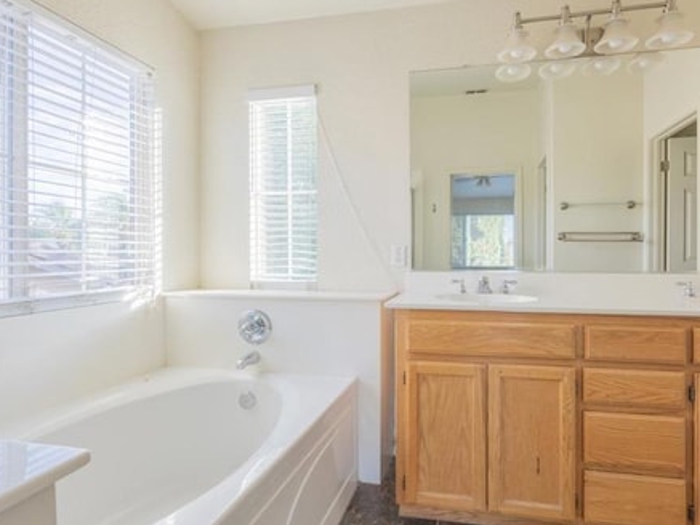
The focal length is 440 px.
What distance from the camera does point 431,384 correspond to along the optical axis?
5.58 ft

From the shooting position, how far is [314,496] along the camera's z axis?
1556 mm

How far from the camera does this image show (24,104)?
5.43 ft

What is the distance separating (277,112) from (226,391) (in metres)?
1.52

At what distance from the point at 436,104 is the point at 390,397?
1.51m

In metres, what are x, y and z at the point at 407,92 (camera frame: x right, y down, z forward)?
(0.31, -0.89, 2.28)

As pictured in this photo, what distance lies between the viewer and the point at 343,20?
237 centimetres

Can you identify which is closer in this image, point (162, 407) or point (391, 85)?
point (162, 407)

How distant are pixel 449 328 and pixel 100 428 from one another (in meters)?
1.37

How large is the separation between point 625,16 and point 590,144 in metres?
0.62

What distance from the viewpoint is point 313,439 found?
1.56 metres

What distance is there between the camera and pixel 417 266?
7.48ft

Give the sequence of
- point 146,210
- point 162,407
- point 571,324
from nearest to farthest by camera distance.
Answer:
1. point 571,324
2. point 162,407
3. point 146,210

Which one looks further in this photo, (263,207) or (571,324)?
(263,207)

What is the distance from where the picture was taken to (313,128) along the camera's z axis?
96.0 inches

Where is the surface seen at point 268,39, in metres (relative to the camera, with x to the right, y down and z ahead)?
(-0.45, -1.25, 2.50)

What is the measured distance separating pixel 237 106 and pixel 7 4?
1.10 meters

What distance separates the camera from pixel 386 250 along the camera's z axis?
7.65ft

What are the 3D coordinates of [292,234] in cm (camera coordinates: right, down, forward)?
(-31, -16, 249)

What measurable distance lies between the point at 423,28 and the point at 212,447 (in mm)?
2264

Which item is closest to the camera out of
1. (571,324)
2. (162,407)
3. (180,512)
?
(180,512)

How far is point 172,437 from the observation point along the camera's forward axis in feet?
6.26
